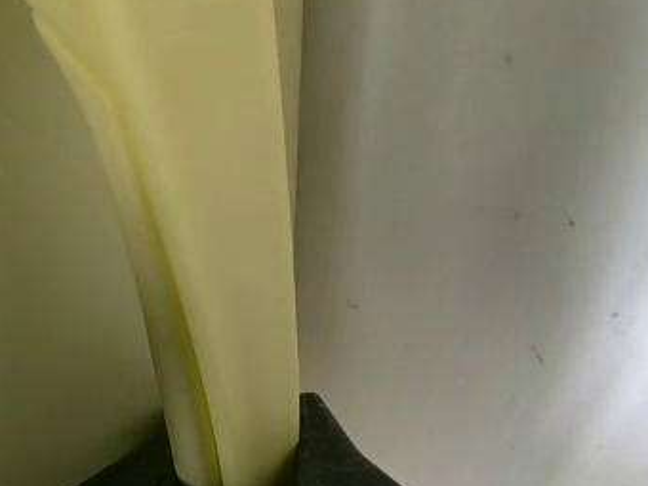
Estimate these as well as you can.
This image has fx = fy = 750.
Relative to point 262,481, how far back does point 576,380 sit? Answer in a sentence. Point 576,380 sits 29 mm further back.
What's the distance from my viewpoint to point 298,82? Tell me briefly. About 143 mm.
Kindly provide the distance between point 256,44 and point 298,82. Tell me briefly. Best guess: 61 mm.
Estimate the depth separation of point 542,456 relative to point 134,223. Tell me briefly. 70 mm, approximately.
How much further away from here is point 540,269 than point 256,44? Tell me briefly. Estimated 47 mm.
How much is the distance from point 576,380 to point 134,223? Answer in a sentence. It comes to 90 mm.
